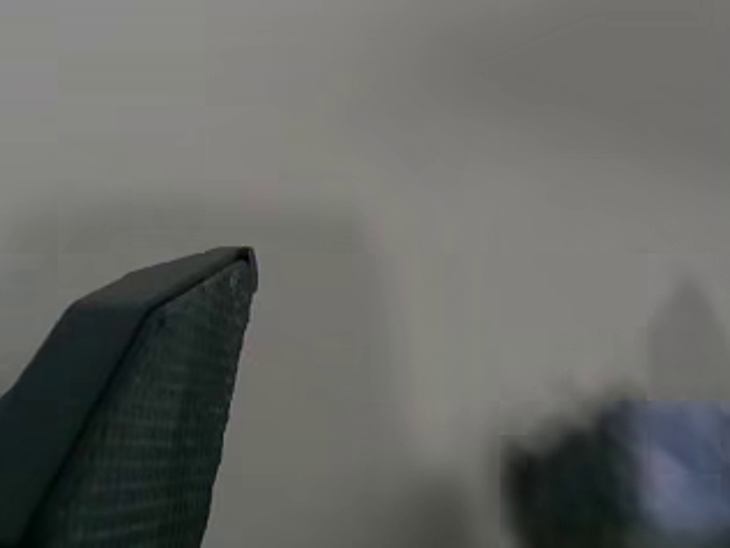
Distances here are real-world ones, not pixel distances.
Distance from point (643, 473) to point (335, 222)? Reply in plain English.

My estimate is 2.4 inches.

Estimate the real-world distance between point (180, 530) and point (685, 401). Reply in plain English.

Roughly 2.5 inches in a straight line.

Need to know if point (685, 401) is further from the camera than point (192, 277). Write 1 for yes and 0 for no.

1

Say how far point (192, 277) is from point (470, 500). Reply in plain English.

Around 1.9 inches, point to point.

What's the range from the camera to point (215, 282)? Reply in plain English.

I'd estimate 3.7 inches.

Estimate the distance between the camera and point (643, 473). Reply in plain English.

Close to 4.2 inches.

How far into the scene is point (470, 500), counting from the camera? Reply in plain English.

I'd estimate 4.5 inches.

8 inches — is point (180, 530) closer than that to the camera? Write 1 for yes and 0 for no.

1

